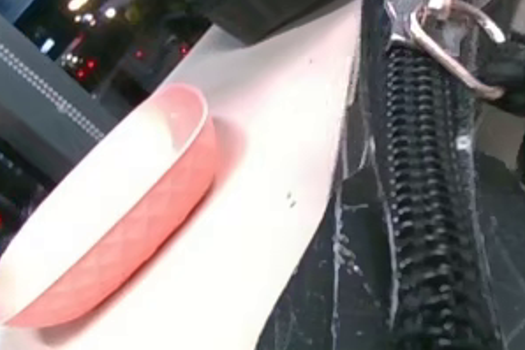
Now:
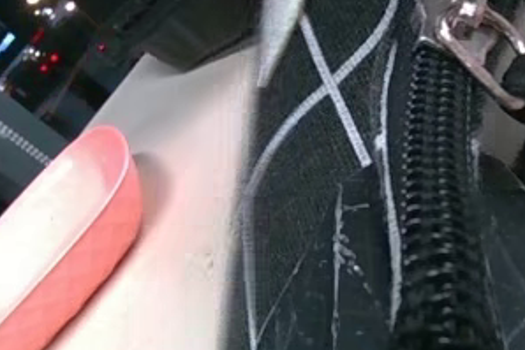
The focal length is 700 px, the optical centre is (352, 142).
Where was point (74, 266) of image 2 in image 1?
[154, 206]
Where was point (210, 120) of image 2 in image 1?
[281, 85]
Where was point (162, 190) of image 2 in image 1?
[234, 148]
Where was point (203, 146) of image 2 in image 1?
[276, 104]
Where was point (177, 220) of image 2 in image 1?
[254, 167]
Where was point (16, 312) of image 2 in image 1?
[97, 247]
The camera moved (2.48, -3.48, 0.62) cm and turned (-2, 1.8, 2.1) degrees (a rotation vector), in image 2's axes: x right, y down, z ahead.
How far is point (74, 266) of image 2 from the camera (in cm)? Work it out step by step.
Match in image 1: (154, 206)
Lens distortion: small
With the camera's turn undone = (154, 206) rotated by (2, -1.8, -2.1) degrees = (133, 190)
Parallax in y = 190 − 266 = -76 px
Pixels from centre = 190 − 142 = 48 px
Depth = (focal length × move down − pixels from centre × move ahead) / parallax = (700 × (-3.48) − 48 × 0.62) / (-76) = (-2436 − 29.76) / (-76) = -2465.76 / (-76) = 32.4 cm
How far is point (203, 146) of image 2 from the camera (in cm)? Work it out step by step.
Match in image 1: (276, 104)
Lens distortion: small
With the camera's turn undone = (276, 104) rotated by (2, -1.8, -2.1) degrees = (252, 82)
Parallax in y = 82 − 146 = -64 px
Pixels from centre = 82 − 142 = -60 px
Depth = (focal length × move down − pixels from centre × move ahead) / parallax = (700 × (-3.48) − (-60) × 0.62) / (-64) = (-2436 − (-37.2)) / (-64) = -2398.8 / (-64) = 37.5 cm
